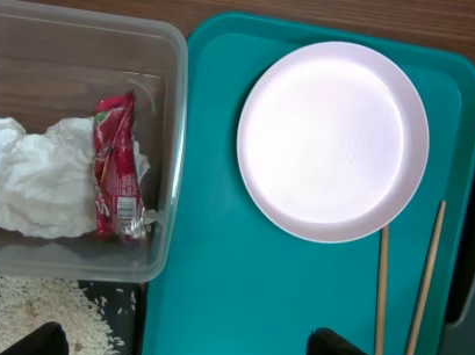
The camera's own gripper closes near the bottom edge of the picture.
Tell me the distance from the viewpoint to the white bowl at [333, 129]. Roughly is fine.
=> 371 millimetres
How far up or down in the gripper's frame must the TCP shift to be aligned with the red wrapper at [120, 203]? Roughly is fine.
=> Down: 66 millimetres
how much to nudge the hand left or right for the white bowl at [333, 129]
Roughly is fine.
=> Right: 142 millimetres
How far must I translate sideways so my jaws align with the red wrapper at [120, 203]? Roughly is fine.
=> Left: 59 millimetres
